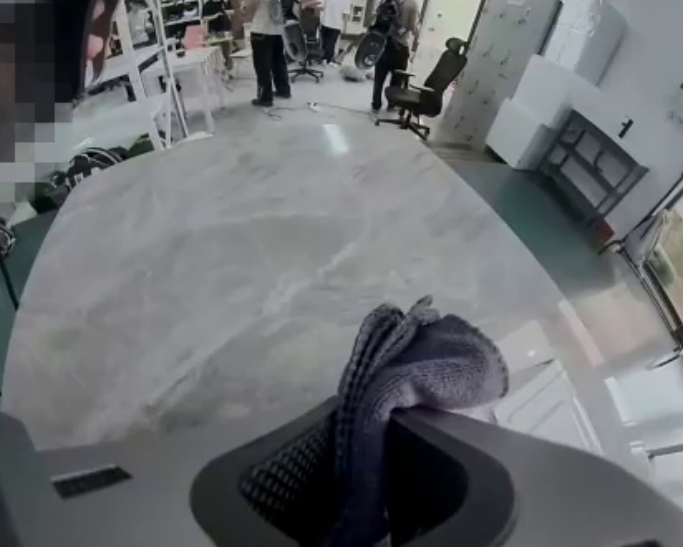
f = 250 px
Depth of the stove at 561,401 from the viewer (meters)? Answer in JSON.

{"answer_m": 0.183}

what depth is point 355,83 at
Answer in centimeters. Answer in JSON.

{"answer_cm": 347.3}

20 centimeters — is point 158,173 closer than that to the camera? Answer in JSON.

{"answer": false}

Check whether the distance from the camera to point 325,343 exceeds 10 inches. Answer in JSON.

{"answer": false}

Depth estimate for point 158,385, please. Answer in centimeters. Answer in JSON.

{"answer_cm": 17.1}

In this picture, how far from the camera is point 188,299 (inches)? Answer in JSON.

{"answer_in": 8.5}

